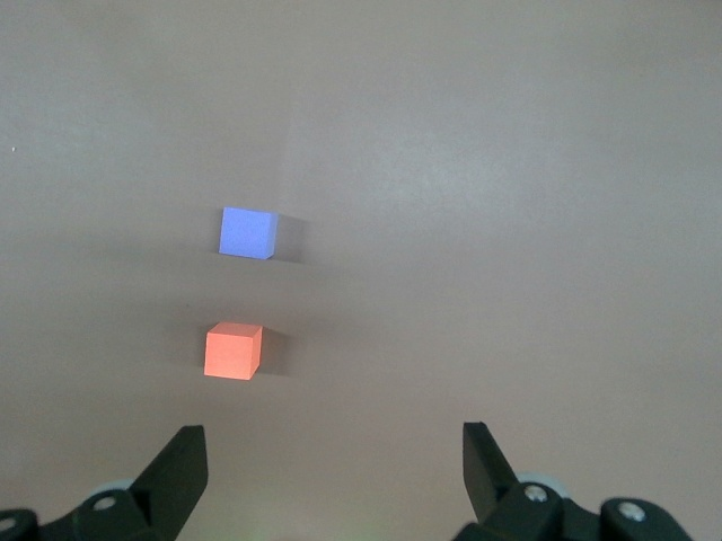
What is the true 3D distance from the spot at pixel (445,34) to the spot at pixel (599,482)? A rough figure will do. Write numbers in words. -> seventy-one centimetres
What is the true 3D distance from the spot at pixel (272,29) to the spot at pixel (558,45)? A rough figure will do. Write numbers in words. -> thirty-nine centimetres
What is the true 3D distance from the spot at pixel (151,129) to the spot at pixel (636,165)? A rough figure will do. Write numbers in words. -> sixty-eight centimetres
From where this photo was taken, how far away is the spot at pixel (472,187)? A rough figure will do. Write numbers in words. -> sixty-one centimetres
depth from camera for the spot at pixel (445,34)
A rough figure will do. Write numbers in words. -> fifty-eight centimetres
does the spot at pixel (272,29) exceed 91 centimetres in distance from the camera
(Y/N) -> N
Would you say the spot at pixel (151,129) sits under 50 centimetres away from the camera? (Y/N) -> N
